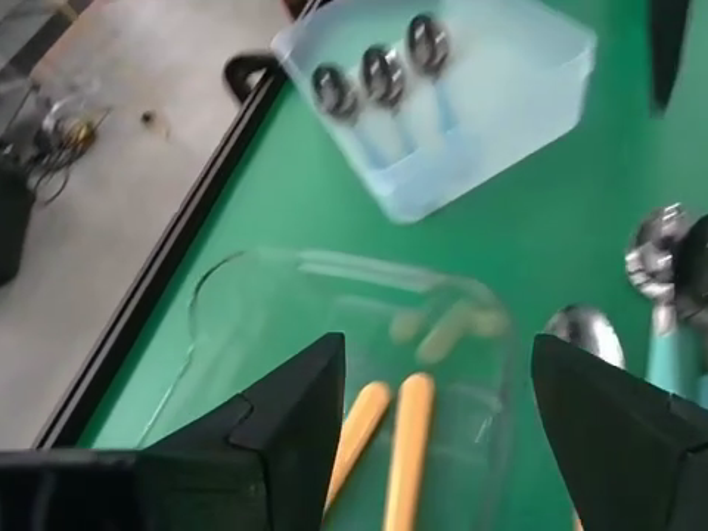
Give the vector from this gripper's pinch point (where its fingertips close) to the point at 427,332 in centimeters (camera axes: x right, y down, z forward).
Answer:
(2.8, 2.4, 20.2)

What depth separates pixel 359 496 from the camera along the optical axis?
0.268m

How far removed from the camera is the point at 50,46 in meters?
3.581

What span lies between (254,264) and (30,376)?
1.763 m

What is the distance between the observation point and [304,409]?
2.93 inches

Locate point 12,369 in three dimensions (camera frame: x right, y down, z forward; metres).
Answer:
(-1.232, 0.378, 1.830)

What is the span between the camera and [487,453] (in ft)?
0.836

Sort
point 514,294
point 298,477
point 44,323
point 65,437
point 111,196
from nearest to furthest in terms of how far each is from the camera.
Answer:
1. point 298,477
2. point 514,294
3. point 65,437
4. point 44,323
5. point 111,196

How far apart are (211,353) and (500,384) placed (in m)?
0.216

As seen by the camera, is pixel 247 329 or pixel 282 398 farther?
pixel 247 329

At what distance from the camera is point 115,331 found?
15.82 inches

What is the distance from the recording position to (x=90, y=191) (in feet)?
7.691

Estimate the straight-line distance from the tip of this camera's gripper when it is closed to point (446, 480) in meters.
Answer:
0.180

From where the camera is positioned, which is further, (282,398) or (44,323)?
(44,323)

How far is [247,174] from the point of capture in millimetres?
482

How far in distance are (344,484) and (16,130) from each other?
3.256 meters

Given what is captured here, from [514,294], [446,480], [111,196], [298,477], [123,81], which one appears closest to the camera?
[298,477]

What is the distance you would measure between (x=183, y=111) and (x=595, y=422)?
8.719 feet

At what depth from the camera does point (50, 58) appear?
3.450 metres

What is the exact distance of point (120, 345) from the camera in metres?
0.400

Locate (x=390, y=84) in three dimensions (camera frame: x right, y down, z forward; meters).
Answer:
(0.035, -0.170, 0.450)

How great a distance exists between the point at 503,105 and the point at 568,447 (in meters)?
0.276

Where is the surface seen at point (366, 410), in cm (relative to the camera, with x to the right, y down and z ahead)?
(0.8, 8.7, 28.4)

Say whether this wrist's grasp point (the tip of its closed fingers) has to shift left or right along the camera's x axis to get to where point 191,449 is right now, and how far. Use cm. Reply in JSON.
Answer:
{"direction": "left", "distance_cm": 3.9}

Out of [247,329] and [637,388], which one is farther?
[247,329]

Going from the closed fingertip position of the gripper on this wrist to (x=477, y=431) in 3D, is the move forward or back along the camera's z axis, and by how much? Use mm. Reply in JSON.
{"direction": "forward", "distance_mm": 155}

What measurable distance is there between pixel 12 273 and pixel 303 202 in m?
2.219
